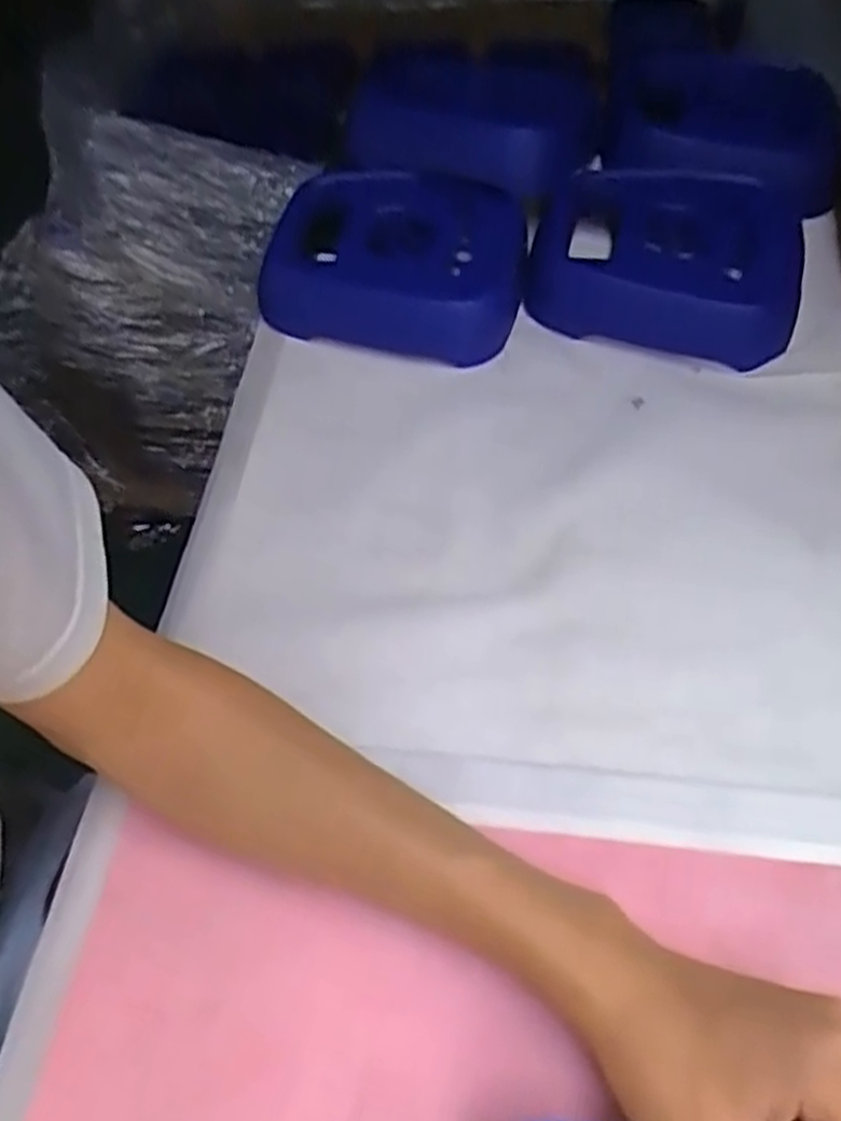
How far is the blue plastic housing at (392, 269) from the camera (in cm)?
59.1
